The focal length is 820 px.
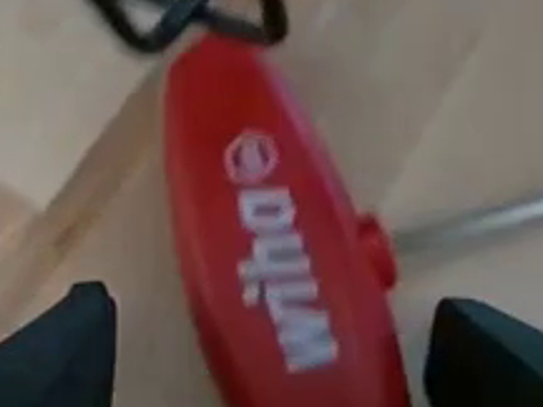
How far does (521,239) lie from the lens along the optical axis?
0.105 m

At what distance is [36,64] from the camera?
12.1cm

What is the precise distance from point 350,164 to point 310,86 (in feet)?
0.043

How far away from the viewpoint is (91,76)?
0.393ft

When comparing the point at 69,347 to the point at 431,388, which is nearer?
the point at 69,347

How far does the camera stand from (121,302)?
0.107 metres

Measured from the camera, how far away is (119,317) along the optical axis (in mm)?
106

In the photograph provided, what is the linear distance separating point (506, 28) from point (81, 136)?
0.203 feet

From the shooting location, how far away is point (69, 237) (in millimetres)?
110

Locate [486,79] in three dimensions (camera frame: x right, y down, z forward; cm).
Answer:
(2.9, -1.7, 11.3)

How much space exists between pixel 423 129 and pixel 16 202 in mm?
57

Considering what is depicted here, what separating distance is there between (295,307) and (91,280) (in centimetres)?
3.2

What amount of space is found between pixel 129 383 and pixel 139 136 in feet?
0.114

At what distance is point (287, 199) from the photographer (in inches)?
3.70

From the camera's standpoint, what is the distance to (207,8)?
4.81 inches

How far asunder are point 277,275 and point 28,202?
0.042 meters

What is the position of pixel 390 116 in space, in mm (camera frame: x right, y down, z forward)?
(16, -12, 113)

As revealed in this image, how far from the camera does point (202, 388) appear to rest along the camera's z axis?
102 millimetres

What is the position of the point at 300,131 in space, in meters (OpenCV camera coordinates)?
(0.003, -0.009, 0.098)

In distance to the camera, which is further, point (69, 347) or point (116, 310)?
point (116, 310)
